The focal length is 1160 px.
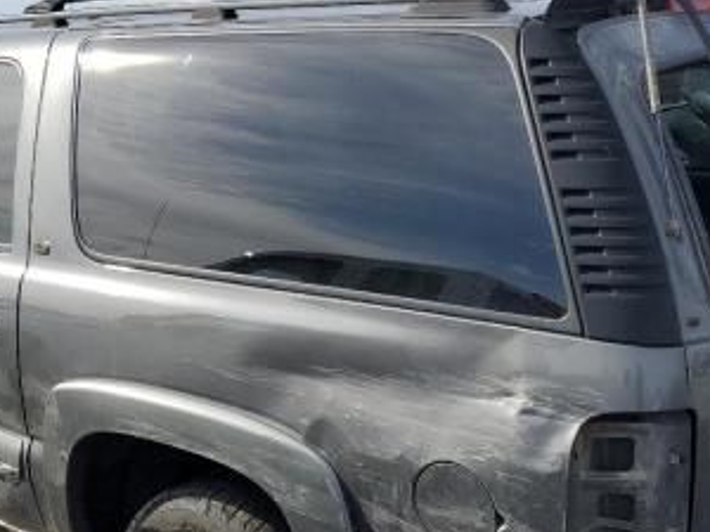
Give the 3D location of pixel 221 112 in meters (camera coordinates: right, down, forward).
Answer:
(-0.33, -0.38, 2.90)

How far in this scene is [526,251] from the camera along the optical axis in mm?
2320

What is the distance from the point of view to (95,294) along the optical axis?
3012 millimetres

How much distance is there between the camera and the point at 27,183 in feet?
10.7

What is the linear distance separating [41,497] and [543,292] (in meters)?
1.70

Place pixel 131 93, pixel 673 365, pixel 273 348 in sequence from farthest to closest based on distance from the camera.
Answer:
1. pixel 131 93
2. pixel 273 348
3. pixel 673 365

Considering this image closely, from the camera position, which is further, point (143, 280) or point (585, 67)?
point (143, 280)

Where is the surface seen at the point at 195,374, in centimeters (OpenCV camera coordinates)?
(-38, 26, 277)

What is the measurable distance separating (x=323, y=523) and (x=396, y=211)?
2.30ft

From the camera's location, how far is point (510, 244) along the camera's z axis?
2.35 m

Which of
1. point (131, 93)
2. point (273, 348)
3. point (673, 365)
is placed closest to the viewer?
point (673, 365)

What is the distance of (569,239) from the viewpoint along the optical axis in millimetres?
2261

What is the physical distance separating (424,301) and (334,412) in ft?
1.03

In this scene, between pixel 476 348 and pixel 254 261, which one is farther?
pixel 254 261

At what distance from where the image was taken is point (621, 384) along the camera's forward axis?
2136 mm

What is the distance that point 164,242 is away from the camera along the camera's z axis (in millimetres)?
2943

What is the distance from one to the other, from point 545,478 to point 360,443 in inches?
17.4

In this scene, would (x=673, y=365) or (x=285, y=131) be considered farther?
(x=285, y=131)

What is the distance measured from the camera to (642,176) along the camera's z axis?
2.25 meters

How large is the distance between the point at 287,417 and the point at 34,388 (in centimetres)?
94

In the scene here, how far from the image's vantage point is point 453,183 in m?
2.45

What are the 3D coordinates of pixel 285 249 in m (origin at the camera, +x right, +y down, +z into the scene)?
(-0.16, -0.04, 2.70)

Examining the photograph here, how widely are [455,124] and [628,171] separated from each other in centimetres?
39
